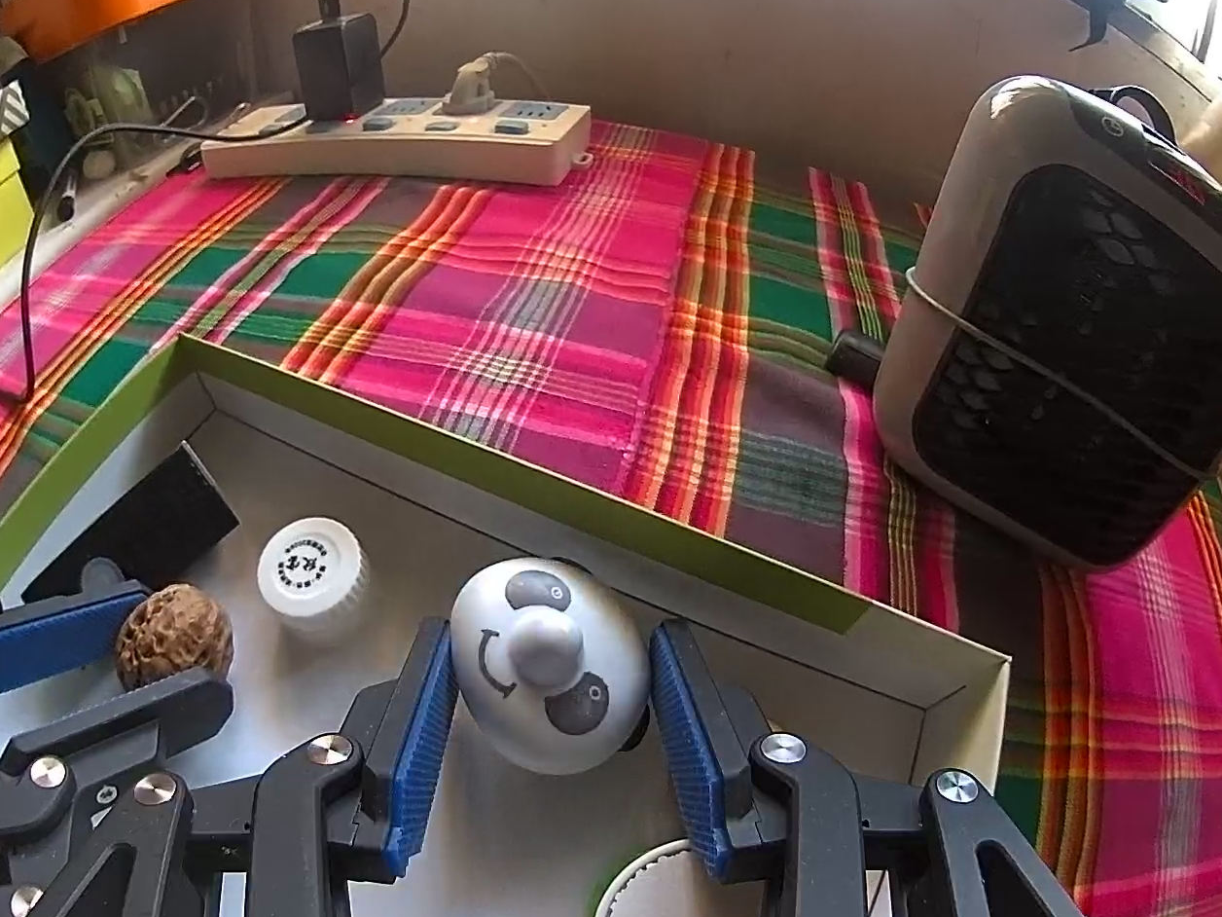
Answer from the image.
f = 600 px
Operator: If the white panda-faced toy slid into the walnut, which way would the walnut get knocked from the camera's view, left or right?
(A) right
(B) left
Robot: B
Operator: If you edit the photo so the walnut and the white panda-faced toy trade places, would the walnut then be on the right or left of the white panda-faced toy?
(A) left
(B) right
Robot: B
